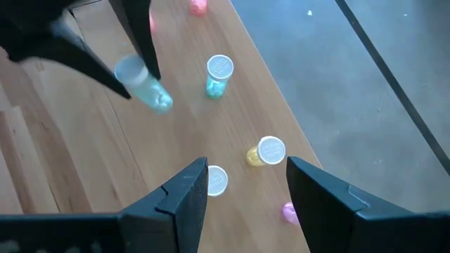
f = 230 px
Question: find the forward offset of the yellow bottle at [265, 152] from the fingertips along the approach axis
I need it in mm.
Answer: 95 mm ahead.

Question: Do I correct left or right to get aligned with the yellow bottle at [265, 152]?
Answer: Right, I think.

